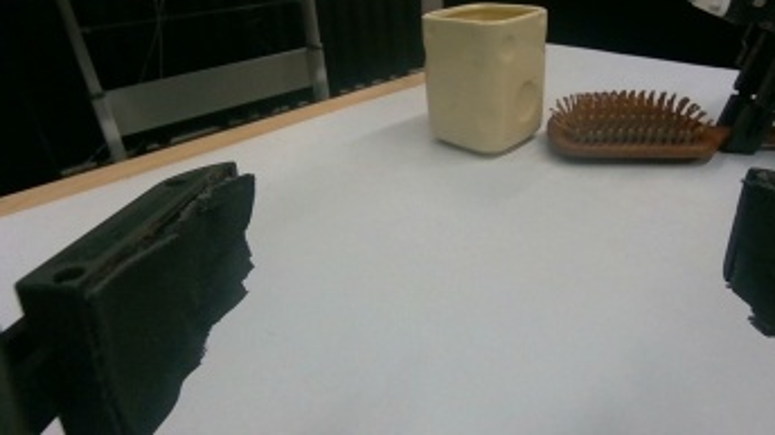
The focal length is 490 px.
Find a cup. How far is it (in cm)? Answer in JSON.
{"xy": [483, 37], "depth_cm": 35.9}
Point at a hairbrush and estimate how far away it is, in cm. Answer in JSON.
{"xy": [649, 125], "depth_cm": 38.0}
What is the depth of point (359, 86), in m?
2.639
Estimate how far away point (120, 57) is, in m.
1.668
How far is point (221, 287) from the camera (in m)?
0.087
